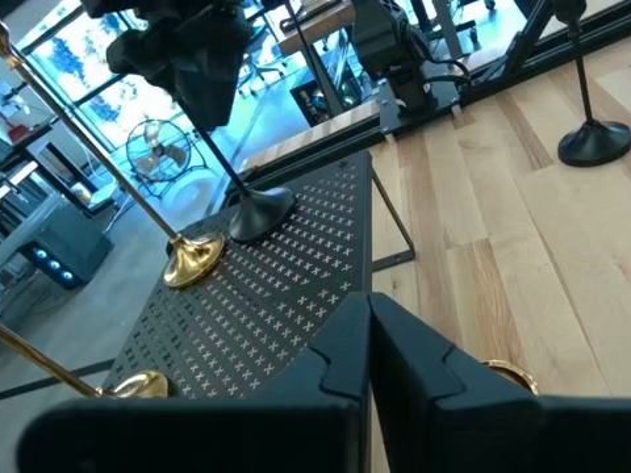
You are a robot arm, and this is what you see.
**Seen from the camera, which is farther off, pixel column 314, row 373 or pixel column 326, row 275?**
pixel column 326, row 275

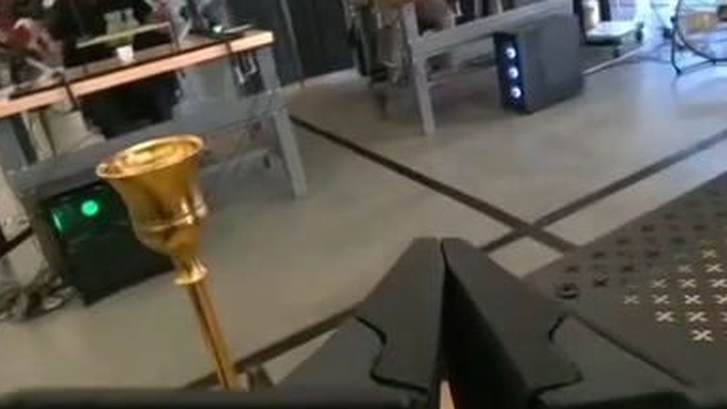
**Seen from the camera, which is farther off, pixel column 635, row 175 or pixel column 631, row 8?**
pixel column 631, row 8

